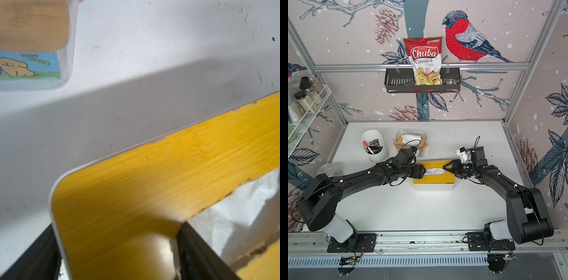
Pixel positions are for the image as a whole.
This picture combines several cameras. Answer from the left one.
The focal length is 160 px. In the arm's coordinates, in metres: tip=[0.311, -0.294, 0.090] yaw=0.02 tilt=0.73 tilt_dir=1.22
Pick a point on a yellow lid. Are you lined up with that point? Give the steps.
Yellow lid: pixel (178, 169)
Going straight down, the gripper lands at: (121, 225)
Offset right in the picture ≈ 0.027 m
Offset up in the picture ≈ 0.031 m
Picture right, in the arm's axes = (cos(yaw), sin(yaw)) = (cos(0.02), sin(0.02)) = (1.000, 0.020)
Picture up, in the arm's axes = (-sin(yaw), cos(yaw)) = (-0.020, 1.000)
Move = offset right × picture right + offset up × picture up = 0.027 × (1.000, 0.020) + 0.031 × (-0.020, 1.000) = (0.026, 0.032) m
Target = tip + move = (0.311, -0.294) + (0.026, 0.032) = (0.337, -0.262) m
Distance to move = √(0.026² + 0.032²) = 0.041 m
Lined up (within 0.02 m)? 0.041 ≥ 0.02, so no
